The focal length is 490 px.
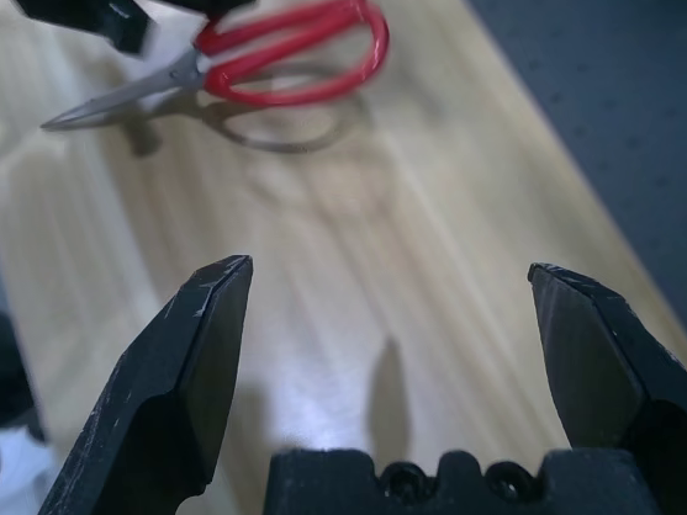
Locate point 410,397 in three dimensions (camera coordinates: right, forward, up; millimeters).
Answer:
(29, 212, -60)

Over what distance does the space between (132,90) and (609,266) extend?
0.852 ft

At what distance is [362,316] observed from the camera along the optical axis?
222mm

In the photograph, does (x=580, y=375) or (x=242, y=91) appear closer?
(x=580, y=375)

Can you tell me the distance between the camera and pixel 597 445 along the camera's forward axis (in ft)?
0.292

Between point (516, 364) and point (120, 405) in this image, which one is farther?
point (516, 364)

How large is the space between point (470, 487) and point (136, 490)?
0.050 metres

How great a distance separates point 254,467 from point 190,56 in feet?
0.635

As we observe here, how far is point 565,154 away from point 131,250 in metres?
0.234

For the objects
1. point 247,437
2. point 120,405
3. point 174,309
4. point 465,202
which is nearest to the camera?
point 120,405

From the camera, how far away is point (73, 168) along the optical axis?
229mm

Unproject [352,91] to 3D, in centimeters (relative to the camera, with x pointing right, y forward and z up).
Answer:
(0.5, 27.2, 9.3)

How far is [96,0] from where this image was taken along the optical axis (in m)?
0.196

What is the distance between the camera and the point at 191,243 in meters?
0.224

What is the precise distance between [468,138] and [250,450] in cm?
19.3

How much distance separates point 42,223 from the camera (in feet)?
0.711

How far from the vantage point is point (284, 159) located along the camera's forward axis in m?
0.249

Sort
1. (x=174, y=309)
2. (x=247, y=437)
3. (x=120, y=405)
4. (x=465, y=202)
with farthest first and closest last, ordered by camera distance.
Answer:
(x=465, y=202), (x=247, y=437), (x=174, y=309), (x=120, y=405)

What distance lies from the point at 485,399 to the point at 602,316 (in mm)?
133

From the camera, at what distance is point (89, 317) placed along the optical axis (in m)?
0.205

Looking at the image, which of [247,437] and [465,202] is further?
[465,202]

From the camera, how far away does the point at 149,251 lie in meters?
0.219

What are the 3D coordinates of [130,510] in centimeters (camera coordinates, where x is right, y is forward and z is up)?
(-3.1, 7.2, -3.7)
